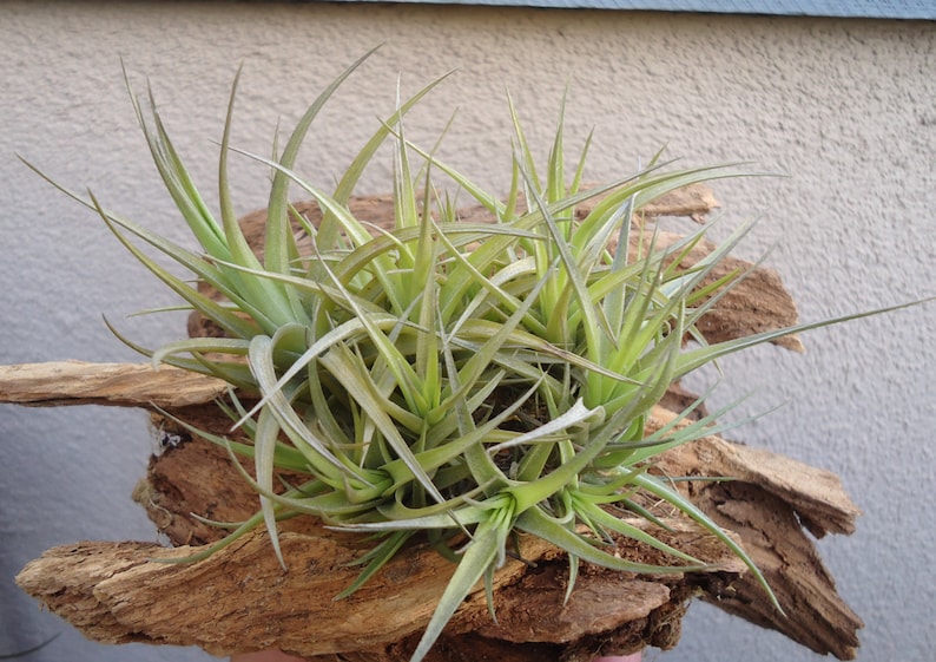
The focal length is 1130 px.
Along its longest axis, the driftwood piece at (370,615) measures 9.4 in.
